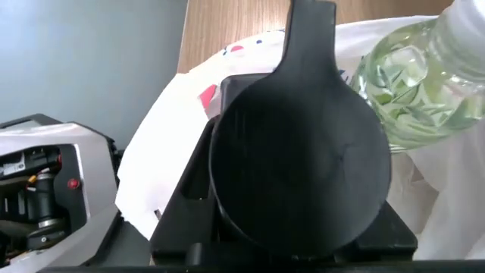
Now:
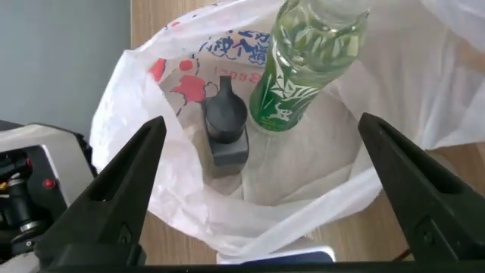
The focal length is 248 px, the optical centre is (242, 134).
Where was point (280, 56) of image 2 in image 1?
[366, 100]
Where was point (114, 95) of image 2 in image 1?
[156, 123]
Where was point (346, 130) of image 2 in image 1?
[413, 188]
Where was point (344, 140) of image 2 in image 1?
[409, 201]
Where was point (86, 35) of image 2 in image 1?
[134, 44]
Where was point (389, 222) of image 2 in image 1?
out of view
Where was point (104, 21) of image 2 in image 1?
[153, 33]
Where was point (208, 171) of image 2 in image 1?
hidden
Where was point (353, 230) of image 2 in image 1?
out of view
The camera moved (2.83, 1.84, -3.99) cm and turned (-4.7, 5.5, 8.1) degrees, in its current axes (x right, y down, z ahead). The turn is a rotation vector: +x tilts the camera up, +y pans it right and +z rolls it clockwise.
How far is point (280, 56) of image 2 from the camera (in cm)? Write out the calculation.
In image 1: (366, 100)
Lens distortion: small
With the camera's turn undone = (366, 100) rotated by (4.7, -5.5, -8.1) degrees = (332, 66)
Disparity in x = 332 - 280 = 52 px
Pixels from centre = 332 - 242 = 90 px
Depth = (focal length * move right - pixels from centre * move ahead) / disparity = (248 * 2.83 - 90 * (-3.99)) / 52 = (701.84 - (-359.1)) / 52 = 1060.94 / 52 = 20.4 cm
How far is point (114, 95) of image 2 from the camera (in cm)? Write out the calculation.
In image 1: (156, 123)
Lens distortion: small
With the camera's turn undone = (156, 123) rotated by (4.7, -5.5, -8.1) degrees = (126, 116)
Disparity in y = 116 - 95 = 21 px
Pixels from centre = 116 - 134 = -18 px
Depth = (focal length * move down - pixels from centre * move ahead) / disparity = (248 * 1.84 - (-18) * (-3.99)) / 21 = (456.32 - 71.82) / 21 = 384.5 / 21 = 18.3 cm
